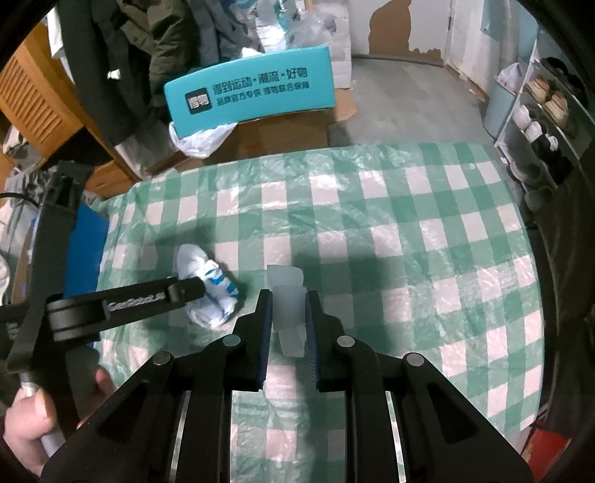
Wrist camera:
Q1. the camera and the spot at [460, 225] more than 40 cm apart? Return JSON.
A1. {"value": false}

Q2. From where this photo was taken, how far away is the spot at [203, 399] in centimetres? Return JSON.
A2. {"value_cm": 4.8}

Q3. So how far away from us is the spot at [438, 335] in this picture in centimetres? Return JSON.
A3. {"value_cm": 18.0}

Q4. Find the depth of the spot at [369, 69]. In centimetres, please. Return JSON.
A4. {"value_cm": 100.5}

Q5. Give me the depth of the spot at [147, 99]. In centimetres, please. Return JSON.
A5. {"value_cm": 41.5}

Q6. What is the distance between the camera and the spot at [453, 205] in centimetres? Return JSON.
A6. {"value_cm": 22.2}

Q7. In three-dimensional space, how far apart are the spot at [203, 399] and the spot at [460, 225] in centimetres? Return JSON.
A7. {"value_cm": 28.5}

